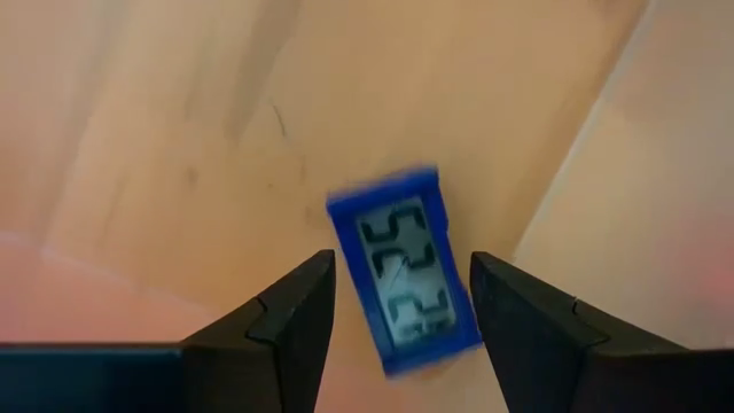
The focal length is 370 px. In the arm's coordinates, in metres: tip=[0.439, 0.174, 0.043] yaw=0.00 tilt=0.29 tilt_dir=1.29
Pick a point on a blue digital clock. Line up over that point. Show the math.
Blue digital clock: pixel (404, 272)
Spot straight below the gripper: (399, 268)
Offset right in the picture ≈ 0.001 m
Offset up in the picture ≈ -0.002 m
Picture right, in the arm's axes = (cos(yaw), sin(yaw)) = (cos(0.00), sin(0.00)) = (1.000, 0.000)
Picture up, in the arm's axes = (-sin(yaw), cos(yaw)) = (0.000, 1.000)
Move = offset right × picture right + offset up × picture up = 0.001 × (1.000, 0.000) + (-0.002) × (0.000, 1.000) = (0.001, -0.002) m
New position = tip + move = (0.439, 0.174) + (0.001, -0.002) = (0.440, 0.172) m
Distance to move = √(0.001² + (-0.002)²) = 0.002 m
Already lined up (within 0.02 m)? 0.002 < 0.02, so yes
